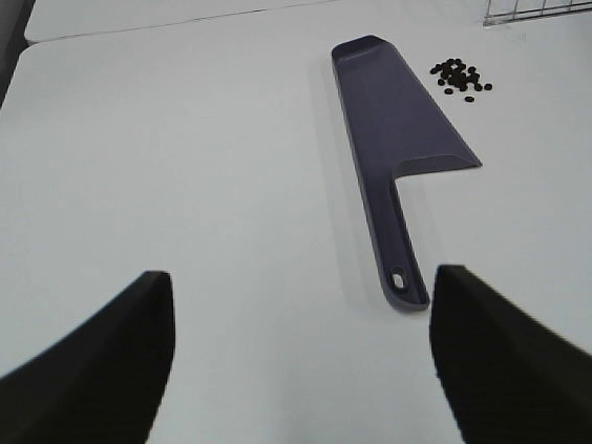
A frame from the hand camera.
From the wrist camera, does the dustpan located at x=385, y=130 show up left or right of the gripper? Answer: right
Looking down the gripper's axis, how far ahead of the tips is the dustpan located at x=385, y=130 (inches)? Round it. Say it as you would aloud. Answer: sixteen inches
